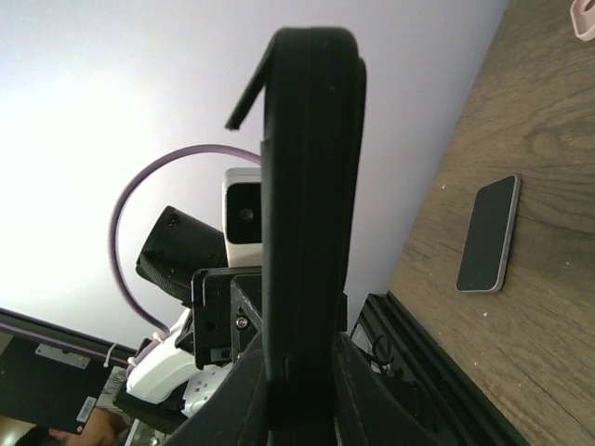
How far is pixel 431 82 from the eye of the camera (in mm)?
689

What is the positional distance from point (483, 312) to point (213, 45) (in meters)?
0.56

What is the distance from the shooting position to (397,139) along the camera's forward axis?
2.307ft

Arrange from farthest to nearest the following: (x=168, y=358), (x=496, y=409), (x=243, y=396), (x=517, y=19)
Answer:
1. (x=517, y=19)
2. (x=168, y=358)
3. (x=496, y=409)
4. (x=243, y=396)

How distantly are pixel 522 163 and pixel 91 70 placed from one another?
2.200 ft

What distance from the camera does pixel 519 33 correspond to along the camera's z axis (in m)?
0.54

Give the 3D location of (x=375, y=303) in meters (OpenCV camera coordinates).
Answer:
(0.156, 0.158, 0.712)

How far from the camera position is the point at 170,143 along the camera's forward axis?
2.099 ft

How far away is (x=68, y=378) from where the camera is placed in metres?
0.82

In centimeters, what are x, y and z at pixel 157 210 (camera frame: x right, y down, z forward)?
(-25.5, -2.3, 66.9)

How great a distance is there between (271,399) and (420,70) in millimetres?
735

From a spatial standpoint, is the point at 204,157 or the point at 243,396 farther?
the point at 204,157

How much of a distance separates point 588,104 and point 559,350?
0.821 feet

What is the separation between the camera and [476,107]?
592mm

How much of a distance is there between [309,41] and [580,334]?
0.35 metres

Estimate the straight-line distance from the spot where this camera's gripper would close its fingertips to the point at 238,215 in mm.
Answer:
138

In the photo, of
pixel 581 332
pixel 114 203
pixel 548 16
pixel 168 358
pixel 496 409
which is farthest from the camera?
pixel 114 203

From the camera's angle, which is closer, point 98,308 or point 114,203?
point 114,203

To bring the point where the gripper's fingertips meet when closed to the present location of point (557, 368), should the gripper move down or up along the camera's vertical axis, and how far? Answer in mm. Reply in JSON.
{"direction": "down", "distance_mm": 87}

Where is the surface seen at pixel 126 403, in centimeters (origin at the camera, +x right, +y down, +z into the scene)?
(-22.3, 23.9, 47.4)

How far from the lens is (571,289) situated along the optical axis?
1.027 ft

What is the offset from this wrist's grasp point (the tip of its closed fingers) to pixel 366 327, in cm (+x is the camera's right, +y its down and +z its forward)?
(13.6, 16.9, 60.8)

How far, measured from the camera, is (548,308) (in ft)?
1.08

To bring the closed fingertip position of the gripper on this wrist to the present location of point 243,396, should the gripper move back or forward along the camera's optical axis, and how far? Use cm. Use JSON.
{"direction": "back", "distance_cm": 3.4}

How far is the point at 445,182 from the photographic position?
60.3 centimetres

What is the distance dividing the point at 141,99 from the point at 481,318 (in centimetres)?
61.0

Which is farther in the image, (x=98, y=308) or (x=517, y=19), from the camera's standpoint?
(x=98, y=308)
